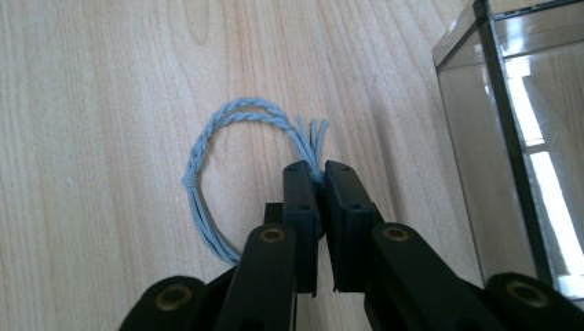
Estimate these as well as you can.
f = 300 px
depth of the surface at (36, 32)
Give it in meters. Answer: approx. 0.116 m
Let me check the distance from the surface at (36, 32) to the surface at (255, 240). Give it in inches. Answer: approx. 4.9 in
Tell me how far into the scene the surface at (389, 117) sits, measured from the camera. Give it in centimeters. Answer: approx. 11.6 cm
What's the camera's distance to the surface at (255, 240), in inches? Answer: approx. 2.7 in
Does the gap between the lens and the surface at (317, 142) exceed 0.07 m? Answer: yep
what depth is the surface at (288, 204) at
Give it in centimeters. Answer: approx. 7.7 cm
